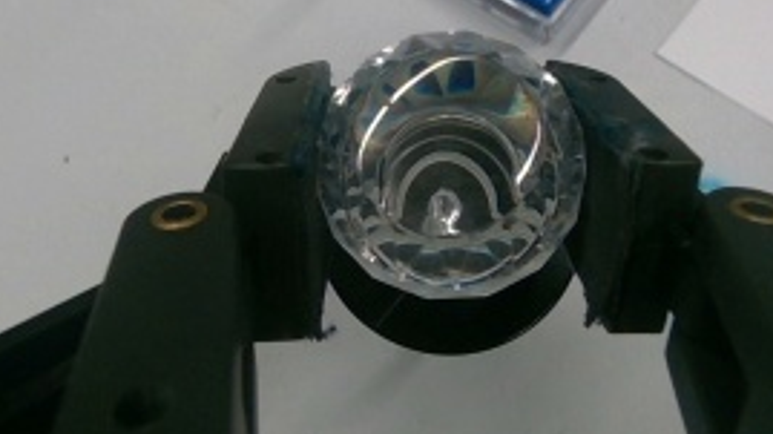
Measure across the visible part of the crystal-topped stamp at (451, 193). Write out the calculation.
Physical size ≈ 4.2 cm
Edges: (451, 33), (451, 297)
Size in pixels = 297 - 33 = 264 px
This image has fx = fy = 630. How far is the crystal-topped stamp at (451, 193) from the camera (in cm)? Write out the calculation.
Distance from the camera = focal length * physical size / size in pixels = 630 * 4.2 / 264 = 10.0 cm
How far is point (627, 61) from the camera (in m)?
0.211
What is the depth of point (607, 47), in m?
0.214
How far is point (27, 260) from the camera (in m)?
0.207
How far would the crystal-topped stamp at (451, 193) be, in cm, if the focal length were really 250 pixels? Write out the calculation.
Distance from the camera = focal length * physical size / size in pixels = 250 * 4.2 / 264 = 4.0 cm
